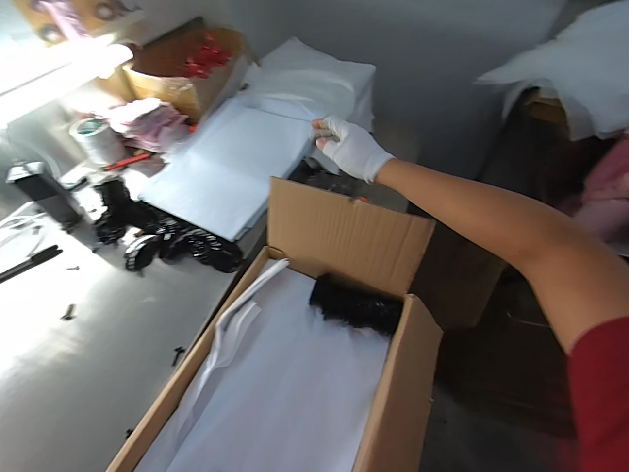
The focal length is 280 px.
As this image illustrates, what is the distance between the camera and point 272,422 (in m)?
0.421

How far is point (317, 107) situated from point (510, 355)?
1030 mm

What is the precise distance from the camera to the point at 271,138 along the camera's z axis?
2.405 feet

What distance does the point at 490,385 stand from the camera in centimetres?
103.2

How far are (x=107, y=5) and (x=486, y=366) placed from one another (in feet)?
5.511

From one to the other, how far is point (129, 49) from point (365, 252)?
900 millimetres

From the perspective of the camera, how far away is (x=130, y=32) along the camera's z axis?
83.1 centimetres

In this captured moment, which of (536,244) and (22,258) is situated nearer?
(536,244)

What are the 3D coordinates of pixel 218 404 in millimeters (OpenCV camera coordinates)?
(-148, 259, 424)

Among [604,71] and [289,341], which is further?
[604,71]

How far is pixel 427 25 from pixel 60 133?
4.620ft

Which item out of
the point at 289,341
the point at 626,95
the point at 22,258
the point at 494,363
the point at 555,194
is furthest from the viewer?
the point at 494,363

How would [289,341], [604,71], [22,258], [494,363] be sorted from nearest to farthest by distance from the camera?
[289,341]
[22,258]
[604,71]
[494,363]

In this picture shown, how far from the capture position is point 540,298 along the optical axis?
0.280 metres

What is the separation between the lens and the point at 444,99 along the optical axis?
3.680ft

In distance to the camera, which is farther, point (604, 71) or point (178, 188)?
point (604, 71)

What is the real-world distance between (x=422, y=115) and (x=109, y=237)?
1232 mm

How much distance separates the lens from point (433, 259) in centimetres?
110.4

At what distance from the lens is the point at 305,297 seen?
1.741 feet

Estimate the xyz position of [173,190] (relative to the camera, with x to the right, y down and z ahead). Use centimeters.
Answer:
(-34.5, -11.2, 67.1)

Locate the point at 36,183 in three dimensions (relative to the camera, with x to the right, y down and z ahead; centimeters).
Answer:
(-57.9, -10.9, 57.4)

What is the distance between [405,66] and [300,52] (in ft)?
1.769

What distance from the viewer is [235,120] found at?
78.3 cm
